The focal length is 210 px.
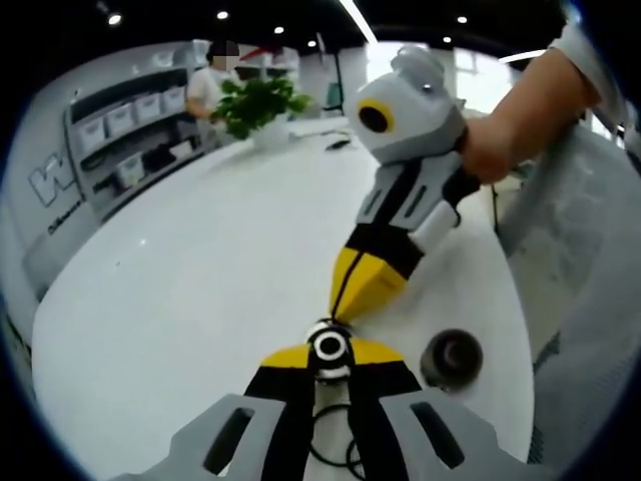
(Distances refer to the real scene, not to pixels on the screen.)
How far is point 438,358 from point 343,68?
17.267 feet

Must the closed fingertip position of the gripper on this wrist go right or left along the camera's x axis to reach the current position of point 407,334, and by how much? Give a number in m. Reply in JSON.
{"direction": "right", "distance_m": 0.056}

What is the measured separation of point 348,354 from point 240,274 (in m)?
0.145

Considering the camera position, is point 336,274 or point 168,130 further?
point 168,130

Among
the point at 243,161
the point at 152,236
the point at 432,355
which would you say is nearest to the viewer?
the point at 432,355

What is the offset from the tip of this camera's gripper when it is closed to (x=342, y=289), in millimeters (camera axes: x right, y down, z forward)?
(7, -31, 21)

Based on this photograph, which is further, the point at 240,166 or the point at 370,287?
the point at 240,166

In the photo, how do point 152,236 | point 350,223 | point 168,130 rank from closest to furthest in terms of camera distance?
point 350,223, point 152,236, point 168,130

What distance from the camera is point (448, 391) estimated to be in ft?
0.323

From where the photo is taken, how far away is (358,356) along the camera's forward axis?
0.092m

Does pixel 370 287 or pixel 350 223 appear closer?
pixel 370 287

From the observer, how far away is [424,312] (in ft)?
0.496

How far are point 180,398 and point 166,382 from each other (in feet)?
0.075

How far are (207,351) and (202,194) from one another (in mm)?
416

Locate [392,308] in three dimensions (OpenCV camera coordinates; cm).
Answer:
(5.3, 4.9, 16.0)

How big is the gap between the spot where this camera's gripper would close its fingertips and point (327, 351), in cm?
1.2

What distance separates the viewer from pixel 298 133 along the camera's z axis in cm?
90.9

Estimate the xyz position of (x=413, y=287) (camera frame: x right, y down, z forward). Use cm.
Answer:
(7.6, 3.6, 17.3)

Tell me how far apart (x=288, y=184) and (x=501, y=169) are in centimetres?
34.7

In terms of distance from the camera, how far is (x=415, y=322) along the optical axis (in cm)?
14.6

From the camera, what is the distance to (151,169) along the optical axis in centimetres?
153.4

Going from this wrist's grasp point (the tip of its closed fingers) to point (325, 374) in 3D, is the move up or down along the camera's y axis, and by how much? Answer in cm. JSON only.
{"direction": "down", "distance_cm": 1.9}

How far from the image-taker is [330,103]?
1.647 m

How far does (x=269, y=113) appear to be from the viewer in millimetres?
587

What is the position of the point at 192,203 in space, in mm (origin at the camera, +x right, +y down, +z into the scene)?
(-303, -96, 409)

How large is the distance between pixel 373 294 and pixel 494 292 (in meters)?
0.134

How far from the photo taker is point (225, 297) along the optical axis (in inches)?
7.37
